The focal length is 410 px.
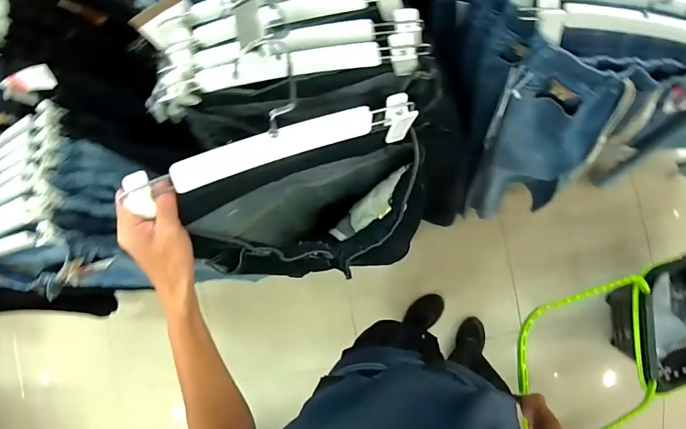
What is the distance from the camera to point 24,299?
87.4cm

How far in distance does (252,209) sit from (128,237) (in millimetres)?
153

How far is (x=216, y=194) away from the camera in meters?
0.398

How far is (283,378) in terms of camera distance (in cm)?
157.1

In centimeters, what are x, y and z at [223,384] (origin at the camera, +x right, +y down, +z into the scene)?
(-12.8, 18.6, 41.1)

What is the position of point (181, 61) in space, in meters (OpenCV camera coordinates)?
(-0.185, -0.187, 0.441)

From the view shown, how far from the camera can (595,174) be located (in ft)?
4.872

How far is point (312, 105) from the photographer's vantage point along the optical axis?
49.3 cm

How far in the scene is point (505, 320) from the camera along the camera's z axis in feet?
4.845

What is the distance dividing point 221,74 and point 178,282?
233 mm

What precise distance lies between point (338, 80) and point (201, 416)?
1.300 feet

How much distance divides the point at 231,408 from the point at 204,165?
10.47 inches

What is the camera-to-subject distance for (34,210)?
1.569 feet

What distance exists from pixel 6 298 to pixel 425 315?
1339mm

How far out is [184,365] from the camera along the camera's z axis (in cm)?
39.1

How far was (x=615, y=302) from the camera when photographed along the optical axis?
1339 millimetres

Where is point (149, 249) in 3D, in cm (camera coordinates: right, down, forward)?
(-18.5, 3.2, 36.6)
